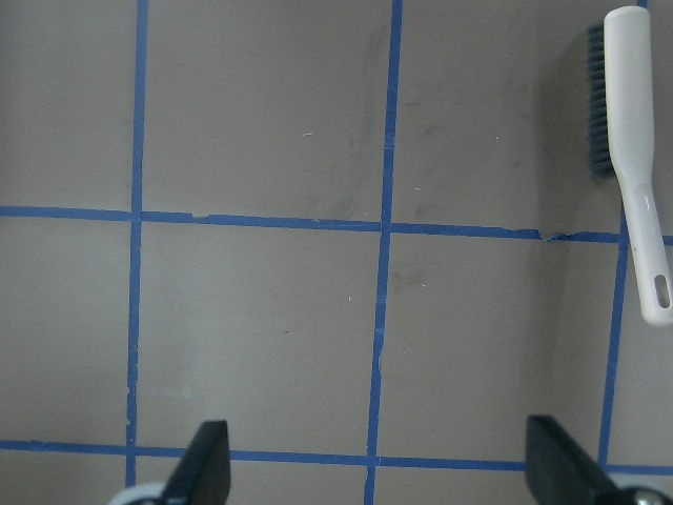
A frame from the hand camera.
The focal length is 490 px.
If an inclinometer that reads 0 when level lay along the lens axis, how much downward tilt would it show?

86°

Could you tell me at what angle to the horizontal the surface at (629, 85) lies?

5°

